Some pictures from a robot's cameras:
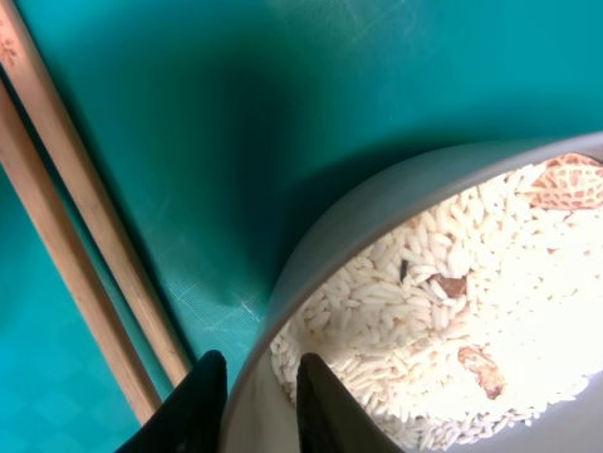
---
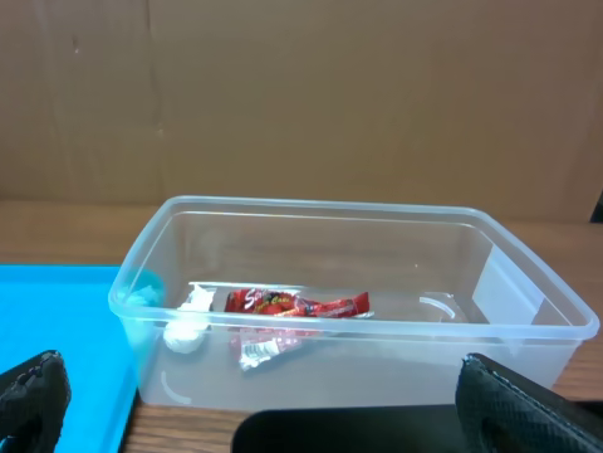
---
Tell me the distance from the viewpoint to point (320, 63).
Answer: Roughly 547 mm from the viewpoint.
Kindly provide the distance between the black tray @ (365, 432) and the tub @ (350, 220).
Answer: Best guess: 209 mm.
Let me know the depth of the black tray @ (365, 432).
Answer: It's about 263 mm away.
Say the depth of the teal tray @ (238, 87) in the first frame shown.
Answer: Roughly 93 mm.
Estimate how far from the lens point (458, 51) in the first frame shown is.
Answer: About 97 mm.
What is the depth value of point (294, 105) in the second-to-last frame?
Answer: Looks like 96 mm.
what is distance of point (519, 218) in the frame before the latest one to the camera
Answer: Roughly 104 mm from the viewpoint.
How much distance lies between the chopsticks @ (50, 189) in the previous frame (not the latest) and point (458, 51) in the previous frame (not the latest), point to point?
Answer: About 102 mm apart.
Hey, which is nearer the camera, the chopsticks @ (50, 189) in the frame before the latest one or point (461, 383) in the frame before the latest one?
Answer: The chopsticks @ (50, 189) in the frame before the latest one is nearer the lens.
